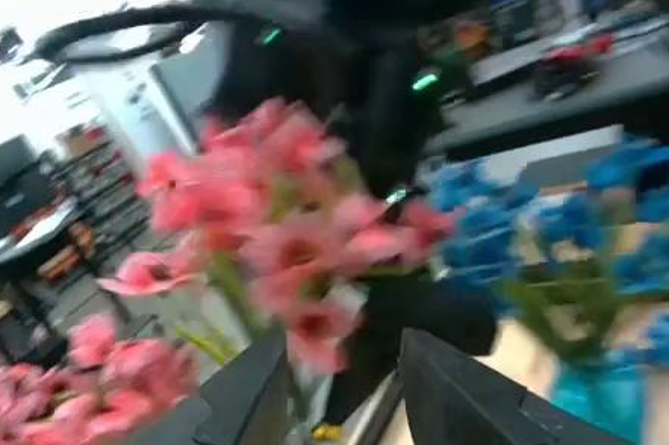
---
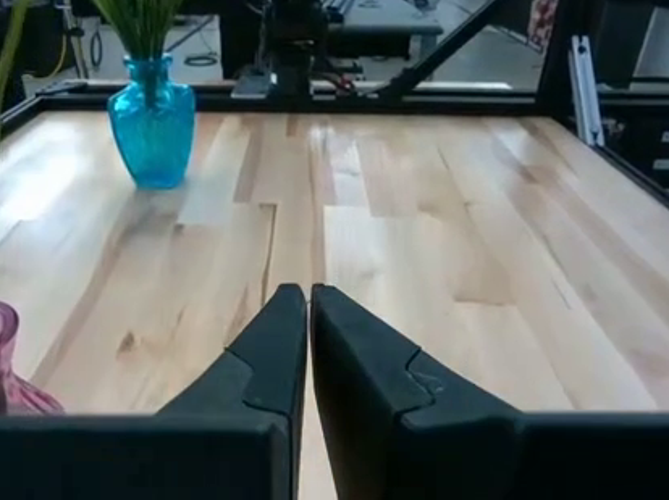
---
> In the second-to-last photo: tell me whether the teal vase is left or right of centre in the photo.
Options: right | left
right
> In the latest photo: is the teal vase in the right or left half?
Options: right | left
left
